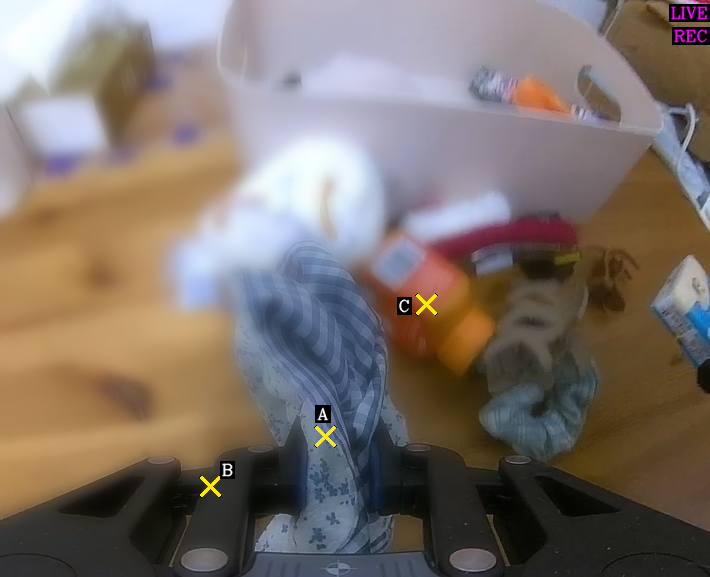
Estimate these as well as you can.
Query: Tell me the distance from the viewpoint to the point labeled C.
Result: about 232 mm
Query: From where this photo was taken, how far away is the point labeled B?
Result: about 80 mm
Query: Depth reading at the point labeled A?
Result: about 118 mm
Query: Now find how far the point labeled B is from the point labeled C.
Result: about 168 mm
